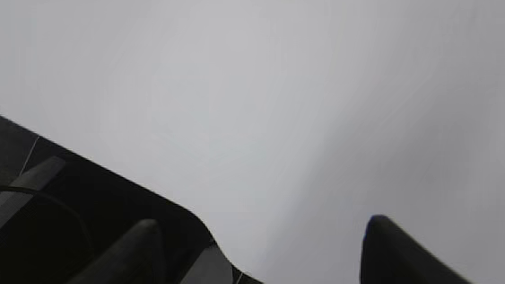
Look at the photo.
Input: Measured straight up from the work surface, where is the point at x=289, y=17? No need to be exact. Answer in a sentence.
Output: It's 0cm up.
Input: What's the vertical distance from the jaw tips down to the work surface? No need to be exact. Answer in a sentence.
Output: I'd estimate 19cm.
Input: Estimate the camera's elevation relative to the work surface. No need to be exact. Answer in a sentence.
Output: It's 31cm up.
